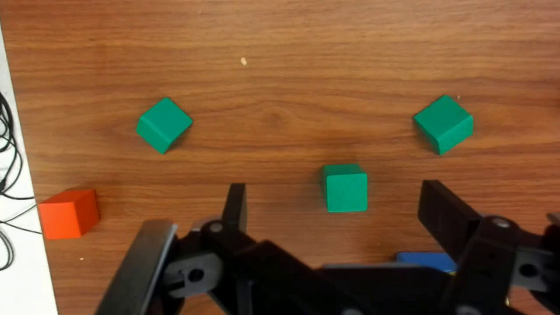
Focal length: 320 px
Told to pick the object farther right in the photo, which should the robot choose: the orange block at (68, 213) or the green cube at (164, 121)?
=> the green cube
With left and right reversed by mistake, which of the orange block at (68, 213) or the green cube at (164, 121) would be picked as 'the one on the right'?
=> the orange block
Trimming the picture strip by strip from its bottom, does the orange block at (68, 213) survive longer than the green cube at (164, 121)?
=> no
